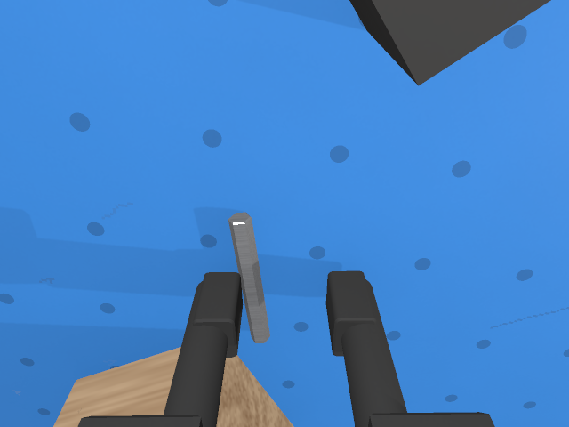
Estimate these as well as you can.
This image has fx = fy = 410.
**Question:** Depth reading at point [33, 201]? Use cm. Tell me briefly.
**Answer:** Maybe 10.3cm.

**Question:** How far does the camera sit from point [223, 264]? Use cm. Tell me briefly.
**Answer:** 11.4cm.

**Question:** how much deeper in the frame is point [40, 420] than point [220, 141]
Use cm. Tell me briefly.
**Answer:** Roughly 6.3cm farther from the camera.

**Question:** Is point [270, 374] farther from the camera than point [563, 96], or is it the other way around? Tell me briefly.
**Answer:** Point [270, 374], by depth.

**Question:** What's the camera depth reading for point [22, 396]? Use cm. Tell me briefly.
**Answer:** 14.8cm.

